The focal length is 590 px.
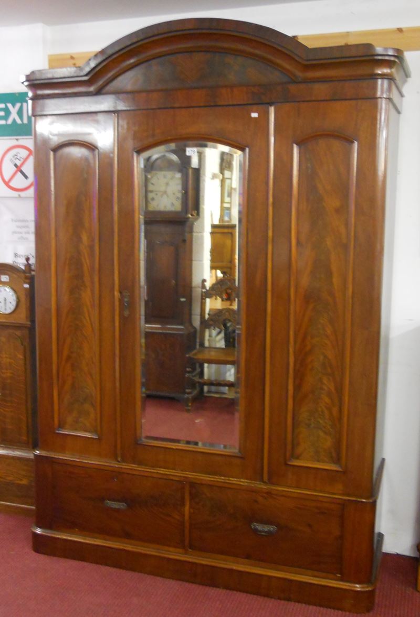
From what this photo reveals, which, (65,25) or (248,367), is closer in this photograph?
(248,367)

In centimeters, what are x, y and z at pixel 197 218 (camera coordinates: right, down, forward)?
(-5, -36, 236)

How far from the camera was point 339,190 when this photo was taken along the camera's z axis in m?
2.13

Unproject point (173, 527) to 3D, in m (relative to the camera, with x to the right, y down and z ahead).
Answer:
(-0.15, 0.93, 2.48)

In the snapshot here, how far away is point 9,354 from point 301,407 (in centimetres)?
152

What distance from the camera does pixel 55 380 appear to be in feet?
8.48

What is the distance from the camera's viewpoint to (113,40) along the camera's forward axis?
2.94 m

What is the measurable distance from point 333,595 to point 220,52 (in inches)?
84.0

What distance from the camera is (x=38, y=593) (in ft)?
7.74

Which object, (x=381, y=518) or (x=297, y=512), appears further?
(x=381, y=518)

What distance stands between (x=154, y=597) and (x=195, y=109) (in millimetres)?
1939

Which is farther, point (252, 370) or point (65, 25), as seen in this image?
point (65, 25)

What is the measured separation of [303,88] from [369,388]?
44.5 inches

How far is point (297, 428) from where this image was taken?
2.28m

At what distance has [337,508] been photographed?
7.41 feet

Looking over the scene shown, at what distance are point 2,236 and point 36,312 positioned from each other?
0.85 m

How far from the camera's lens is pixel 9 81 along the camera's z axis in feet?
10.1

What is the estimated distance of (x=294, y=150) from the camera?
7.10 feet

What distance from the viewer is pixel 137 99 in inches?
91.7

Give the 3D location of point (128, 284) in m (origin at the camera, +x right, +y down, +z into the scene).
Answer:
(-0.34, -0.10, 2.43)

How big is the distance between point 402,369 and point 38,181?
5.90ft
